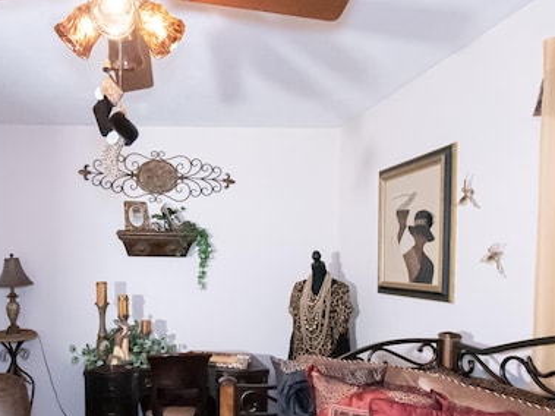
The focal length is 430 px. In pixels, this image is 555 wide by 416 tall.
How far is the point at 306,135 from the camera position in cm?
350

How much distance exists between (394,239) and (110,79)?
6.24ft

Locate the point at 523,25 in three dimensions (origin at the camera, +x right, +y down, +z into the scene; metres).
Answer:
(0.93, -0.69, 1.88)

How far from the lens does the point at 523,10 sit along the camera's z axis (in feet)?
6.17

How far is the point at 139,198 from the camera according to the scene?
320 cm

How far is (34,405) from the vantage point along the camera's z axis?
289 centimetres

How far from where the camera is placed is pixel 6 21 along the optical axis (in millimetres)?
1677

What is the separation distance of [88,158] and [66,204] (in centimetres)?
39

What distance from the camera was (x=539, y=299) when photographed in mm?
1580

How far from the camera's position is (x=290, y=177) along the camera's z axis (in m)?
3.46

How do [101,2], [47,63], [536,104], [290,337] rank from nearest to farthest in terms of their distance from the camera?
[101,2] → [536,104] → [47,63] → [290,337]

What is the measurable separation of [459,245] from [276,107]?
1.44 meters

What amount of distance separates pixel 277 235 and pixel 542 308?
2039 mm

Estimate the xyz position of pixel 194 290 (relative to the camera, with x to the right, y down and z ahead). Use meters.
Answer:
(-0.66, 0.65, 3.23)

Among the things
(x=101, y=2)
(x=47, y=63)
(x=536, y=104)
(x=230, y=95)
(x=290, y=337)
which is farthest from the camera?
(x=290, y=337)

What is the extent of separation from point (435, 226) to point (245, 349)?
176 cm

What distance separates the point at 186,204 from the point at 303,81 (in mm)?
1322

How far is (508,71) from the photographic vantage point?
6.36 ft

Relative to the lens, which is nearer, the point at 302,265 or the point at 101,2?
the point at 101,2

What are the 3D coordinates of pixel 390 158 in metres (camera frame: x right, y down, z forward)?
(0.67, -0.29, 2.78)

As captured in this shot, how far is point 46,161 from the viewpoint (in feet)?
10.1

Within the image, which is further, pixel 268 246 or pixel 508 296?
pixel 268 246

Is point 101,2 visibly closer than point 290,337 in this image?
Yes
